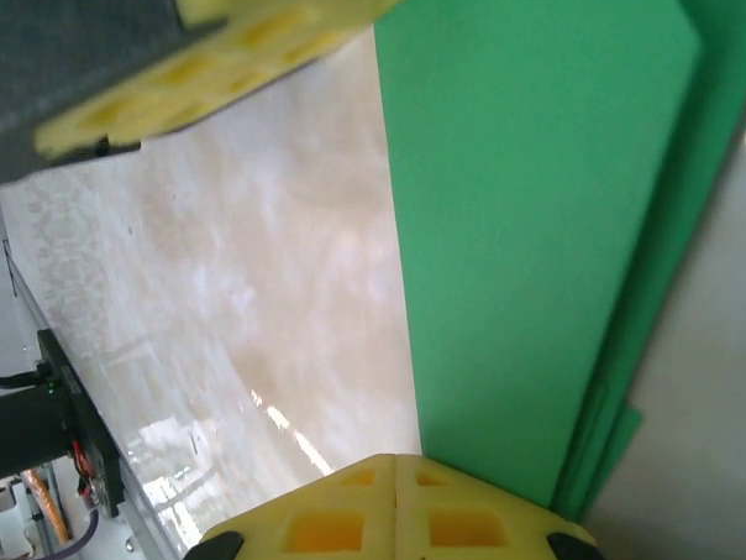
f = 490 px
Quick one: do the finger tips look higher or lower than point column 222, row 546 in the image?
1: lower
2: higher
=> 2
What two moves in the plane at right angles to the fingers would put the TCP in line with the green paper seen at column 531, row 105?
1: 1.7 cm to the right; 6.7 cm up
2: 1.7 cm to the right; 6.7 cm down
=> 1
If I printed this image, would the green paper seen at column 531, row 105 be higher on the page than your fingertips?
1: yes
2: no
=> 1
